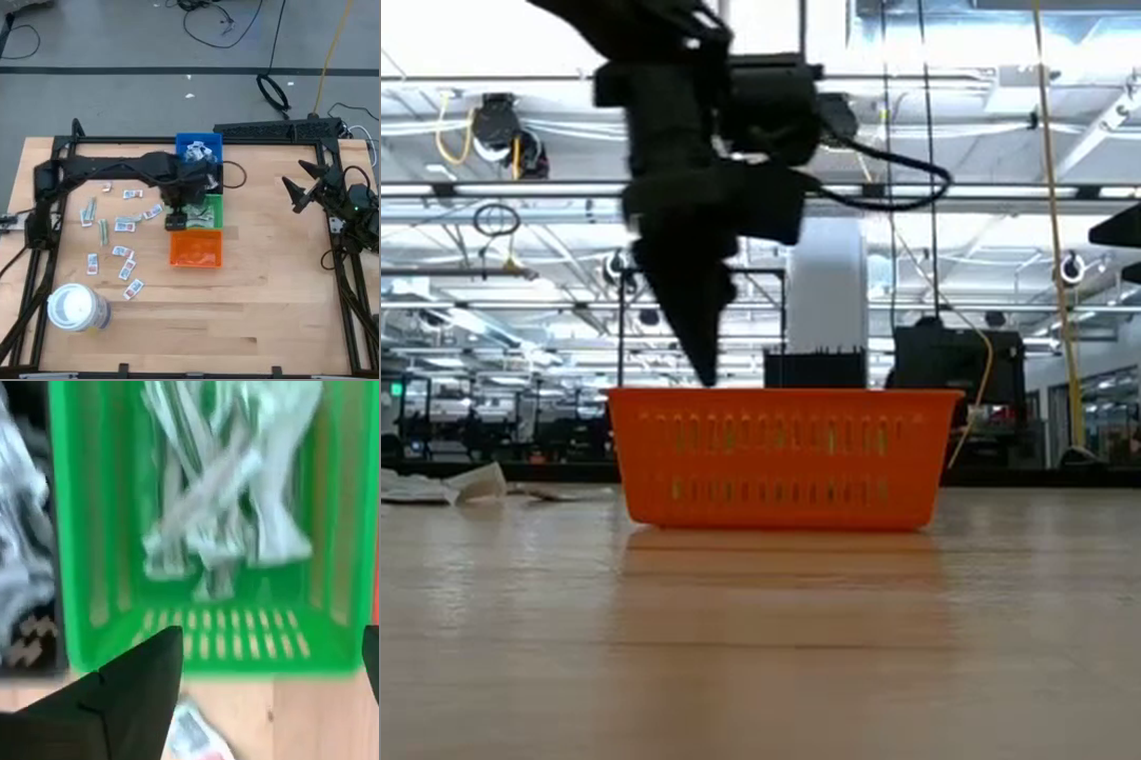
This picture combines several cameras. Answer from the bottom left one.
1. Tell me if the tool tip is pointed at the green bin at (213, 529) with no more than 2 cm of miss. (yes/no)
no
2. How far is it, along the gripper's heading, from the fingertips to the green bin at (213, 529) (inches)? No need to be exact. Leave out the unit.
2
